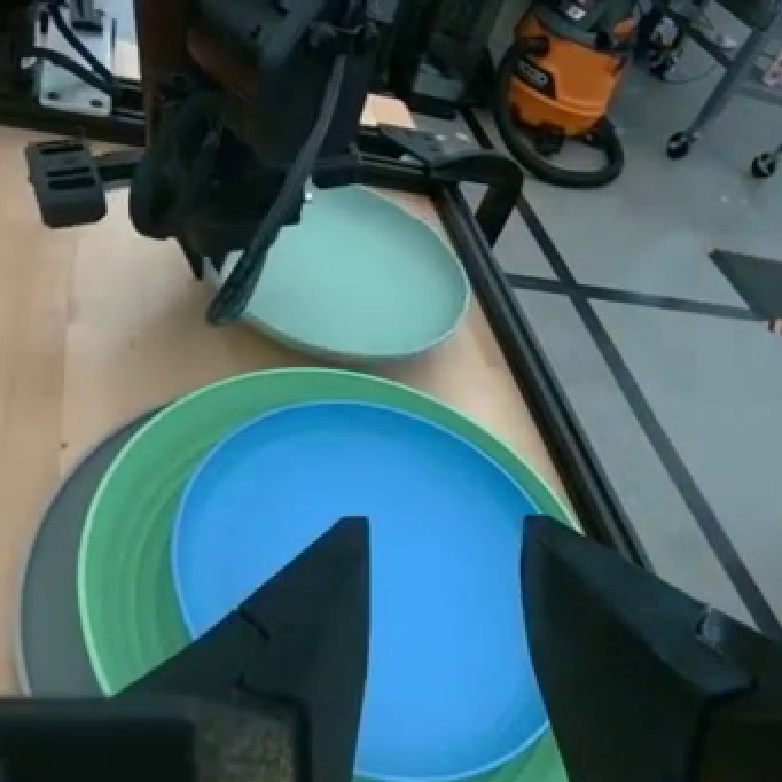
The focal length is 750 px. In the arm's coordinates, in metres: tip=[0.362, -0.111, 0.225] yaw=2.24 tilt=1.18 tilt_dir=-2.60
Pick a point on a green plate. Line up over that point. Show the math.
Green plate: at (129, 540)
Where the gripper would land: below the image
Offset right in the image ≈ -0.057 m
Offset up in the image ≈ 0.123 m
Image right, in the arm's axes = (cos(yaw), sin(yaw)) = (cos(2.24), sin(2.24)) = (-0.620, 0.784)
Image up, in the arm's axes = (-sin(yaw), cos(yaw)) = (-0.784, -0.620)
Move = offset right × image right + offset up × image up = -0.057 × (-0.620, 0.784) + 0.123 × (-0.784, -0.620) = (-0.061, -0.121) m
Target = tip + move = (0.362, -0.111) + (-0.061, -0.121) = (0.301, -0.232) m
Length of the move = √((-0.061)² + (-0.121)²) = 0.136 m
Lined up to begin with (within 0.02 m)? 0.136 ≥ 0.02, so no
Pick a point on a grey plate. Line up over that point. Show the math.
Grey plate: at (47, 618)
Where the gripper would land: below the image
Offset right in the image ≈ -0.081 m
Offset up in the image ≈ 0.088 m
Image right, in the arm's axes = (cos(yaw), sin(yaw)) = (cos(2.24), sin(2.24)) = (-0.620, 0.784)
Image up, in the arm's axes = (-sin(yaw), cos(yaw)) = (-0.784, -0.620)
Move = offset right × image right + offset up × image up = -0.081 × (-0.620, 0.784) + 0.088 × (-0.784, -0.620) = (-0.019, -0.118) m
Target = tip + move = (0.362, -0.111) + (-0.019, -0.118) = (0.343, -0.229) m
Length of the move = √((-0.019)² + (-0.118)²) = 0.120 m
Lined up to begin with (within 0.02 m)? 0.120 ≥ 0.02, so no
